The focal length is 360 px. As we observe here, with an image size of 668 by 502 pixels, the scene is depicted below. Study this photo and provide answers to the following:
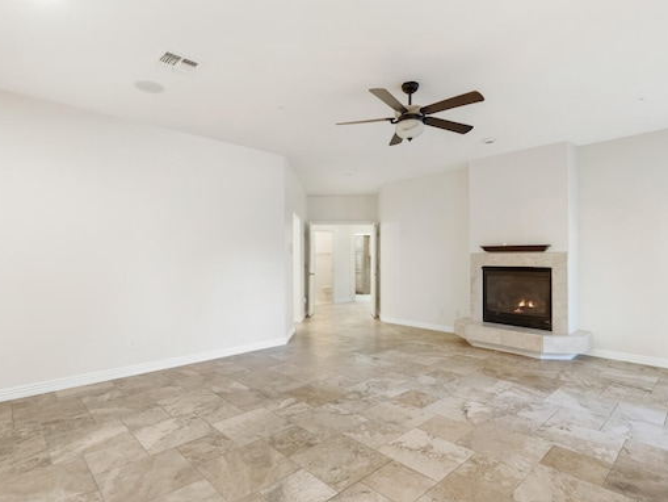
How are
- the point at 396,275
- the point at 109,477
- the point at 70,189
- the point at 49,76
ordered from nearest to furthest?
the point at 109,477
the point at 49,76
the point at 70,189
the point at 396,275

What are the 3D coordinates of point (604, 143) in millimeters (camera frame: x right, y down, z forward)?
(3640, -1435, 4776)

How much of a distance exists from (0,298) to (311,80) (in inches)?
139

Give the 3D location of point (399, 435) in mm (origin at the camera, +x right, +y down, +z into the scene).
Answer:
(493, 1386, 2632)

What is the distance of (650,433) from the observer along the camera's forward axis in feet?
8.72

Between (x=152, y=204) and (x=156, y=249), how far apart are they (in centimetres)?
53

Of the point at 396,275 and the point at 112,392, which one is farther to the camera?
the point at 396,275

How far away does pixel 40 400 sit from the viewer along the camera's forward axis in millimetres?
3373

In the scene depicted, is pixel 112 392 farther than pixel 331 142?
No

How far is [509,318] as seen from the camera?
17.1 ft

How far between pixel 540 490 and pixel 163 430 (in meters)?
2.63

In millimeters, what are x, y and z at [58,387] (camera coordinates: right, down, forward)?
(-2797, 1383, 3620)

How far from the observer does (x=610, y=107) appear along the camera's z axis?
146 inches

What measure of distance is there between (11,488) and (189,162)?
3567 mm

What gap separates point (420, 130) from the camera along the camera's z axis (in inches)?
125

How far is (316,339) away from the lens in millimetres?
5913

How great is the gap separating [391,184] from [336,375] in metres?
4.57

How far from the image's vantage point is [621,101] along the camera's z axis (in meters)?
3.59

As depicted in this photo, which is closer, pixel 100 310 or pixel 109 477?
pixel 109 477

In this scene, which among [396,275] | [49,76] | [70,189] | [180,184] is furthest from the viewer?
[396,275]

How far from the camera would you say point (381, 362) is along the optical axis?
15.1 feet

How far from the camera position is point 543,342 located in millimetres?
4567

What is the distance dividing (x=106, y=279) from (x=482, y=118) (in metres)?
4.56
